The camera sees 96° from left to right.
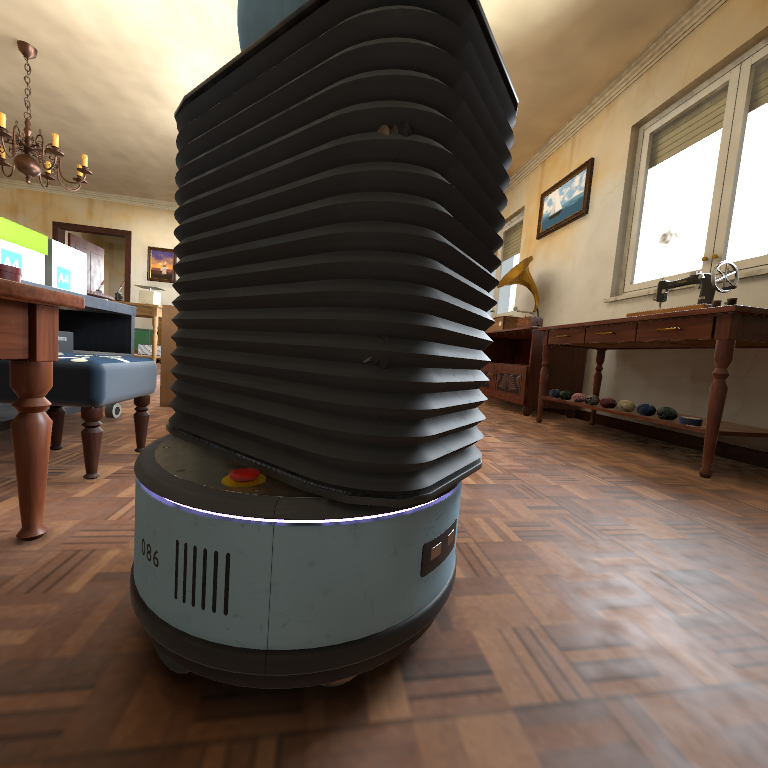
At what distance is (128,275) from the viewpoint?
5.758m

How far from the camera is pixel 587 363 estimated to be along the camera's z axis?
2858 millimetres

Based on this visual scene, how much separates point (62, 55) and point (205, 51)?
4.190 feet

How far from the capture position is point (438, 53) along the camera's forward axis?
12.75 inches

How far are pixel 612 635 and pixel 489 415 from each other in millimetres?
2251

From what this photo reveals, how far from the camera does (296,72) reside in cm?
38.3

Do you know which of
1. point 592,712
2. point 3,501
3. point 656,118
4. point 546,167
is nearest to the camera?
point 592,712

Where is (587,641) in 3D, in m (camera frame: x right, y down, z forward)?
(0.302, 0.383, 0.512)

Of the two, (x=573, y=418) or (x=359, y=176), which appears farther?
(x=573, y=418)

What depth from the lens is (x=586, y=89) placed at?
2.797m

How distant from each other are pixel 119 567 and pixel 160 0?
11.660ft

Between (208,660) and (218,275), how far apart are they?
1.481 ft

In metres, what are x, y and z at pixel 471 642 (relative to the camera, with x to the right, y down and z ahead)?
(0.125, 0.370, 0.494)

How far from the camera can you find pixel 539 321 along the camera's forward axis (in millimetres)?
2857

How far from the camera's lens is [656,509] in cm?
104.5

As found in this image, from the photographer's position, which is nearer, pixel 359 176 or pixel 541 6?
pixel 359 176

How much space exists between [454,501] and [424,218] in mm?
358

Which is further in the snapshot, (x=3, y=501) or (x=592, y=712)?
(x=3, y=501)

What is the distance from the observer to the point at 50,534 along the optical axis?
677 mm

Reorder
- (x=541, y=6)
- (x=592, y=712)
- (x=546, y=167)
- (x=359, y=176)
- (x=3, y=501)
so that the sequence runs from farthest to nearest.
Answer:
(x=546, y=167) → (x=541, y=6) → (x=3, y=501) → (x=592, y=712) → (x=359, y=176)

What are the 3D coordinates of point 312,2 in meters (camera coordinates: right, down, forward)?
(-0.073, -0.390, 0.352)

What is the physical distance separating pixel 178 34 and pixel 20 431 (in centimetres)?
345.6

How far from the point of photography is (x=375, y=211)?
337 mm
